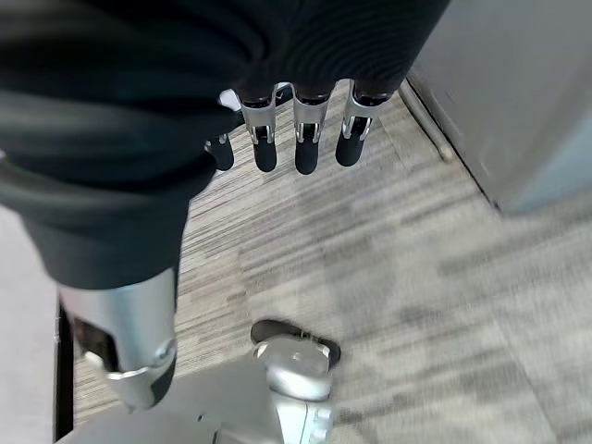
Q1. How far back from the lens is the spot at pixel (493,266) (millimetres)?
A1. I'd say 573 mm.

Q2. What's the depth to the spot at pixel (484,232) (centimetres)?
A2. 59.4 cm.

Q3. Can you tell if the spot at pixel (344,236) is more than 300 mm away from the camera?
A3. Yes.

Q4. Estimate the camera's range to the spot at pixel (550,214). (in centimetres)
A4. Somewhere near 56.7 cm.

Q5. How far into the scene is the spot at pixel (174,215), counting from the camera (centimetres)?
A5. 6.5 cm, roughly.

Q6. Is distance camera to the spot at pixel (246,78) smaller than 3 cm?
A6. No.

